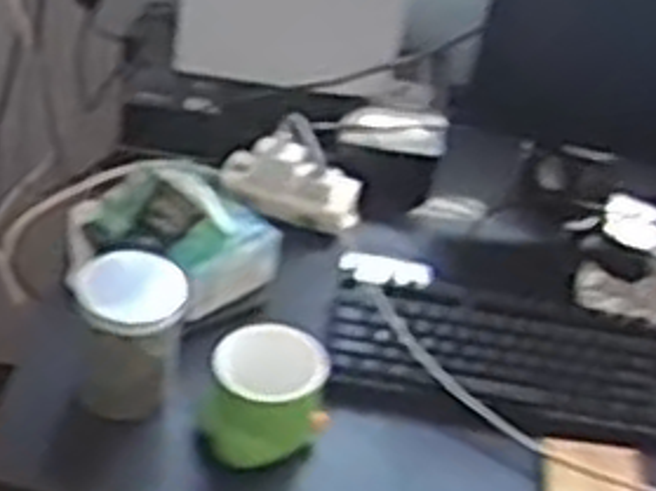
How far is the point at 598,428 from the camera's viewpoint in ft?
4.106

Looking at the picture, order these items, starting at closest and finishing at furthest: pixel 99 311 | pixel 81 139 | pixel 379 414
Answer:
pixel 99 311 → pixel 379 414 → pixel 81 139

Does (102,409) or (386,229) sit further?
(386,229)

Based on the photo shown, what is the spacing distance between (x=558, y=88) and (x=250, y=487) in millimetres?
665

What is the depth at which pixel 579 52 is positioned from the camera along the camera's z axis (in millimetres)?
1554

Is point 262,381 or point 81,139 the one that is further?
point 81,139

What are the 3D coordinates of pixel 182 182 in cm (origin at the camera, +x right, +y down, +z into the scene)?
(-13.2, -5.7, 127.0)

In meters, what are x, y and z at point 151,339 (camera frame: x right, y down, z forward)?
(-0.147, 0.078, 1.165)

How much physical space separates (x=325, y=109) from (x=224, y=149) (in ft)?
0.374

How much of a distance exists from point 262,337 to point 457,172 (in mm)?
409

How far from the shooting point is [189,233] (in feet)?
4.109

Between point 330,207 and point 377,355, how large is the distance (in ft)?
0.713

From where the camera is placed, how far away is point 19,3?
1566 millimetres

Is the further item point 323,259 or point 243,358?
point 323,259

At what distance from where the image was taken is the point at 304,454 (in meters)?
1.182

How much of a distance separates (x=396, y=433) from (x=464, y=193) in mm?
343

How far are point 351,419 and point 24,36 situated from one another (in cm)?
65.1

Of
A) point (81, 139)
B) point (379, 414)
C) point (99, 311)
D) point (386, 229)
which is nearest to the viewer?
point (99, 311)

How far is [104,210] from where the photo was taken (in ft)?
4.272

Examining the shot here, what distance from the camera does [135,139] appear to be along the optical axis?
1.456m

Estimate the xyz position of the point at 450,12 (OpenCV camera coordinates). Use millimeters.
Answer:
(123, -237, 1483)

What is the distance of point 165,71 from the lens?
1.480m

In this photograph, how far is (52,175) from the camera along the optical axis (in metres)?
1.568
